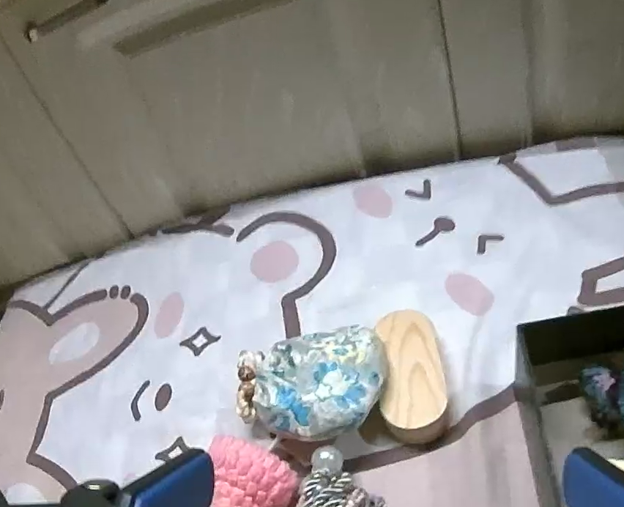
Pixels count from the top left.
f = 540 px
Question: What distance separates the blue floral fabric pouch near (324, 382) from the camera? (Unit: mm)
Answer: 317

Question: Can you tell how far the pink crocheted yarn doll near (243, 500) is from the camera? (Unit: mm)
Answer: 293

Question: What depth does the camera see the oval wooden box near (415, 375) at? (Unit: mm)
Answer: 335

Question: Verify: pixel (161, 1) has smaller depth from the camera than the cartoon-bear printed mat near (104, 390).
Answer: yes

Question: How far away does pixel (464, 353) sit from the point where this was shot? (Unit: mm)
Answer: 358

Question: camera to pixel (22, 415) distance pls
(Unit: mm)
Answer: 461

